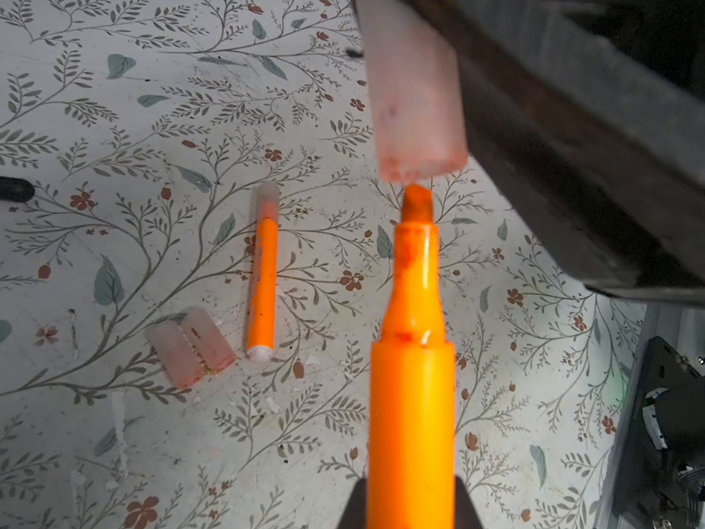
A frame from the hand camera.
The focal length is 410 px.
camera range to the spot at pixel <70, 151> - 30.3 cm
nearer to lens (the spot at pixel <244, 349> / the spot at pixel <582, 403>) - The spot at pixel <244, 349>
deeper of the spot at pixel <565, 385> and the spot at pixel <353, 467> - The spot at pixel <565, 385>
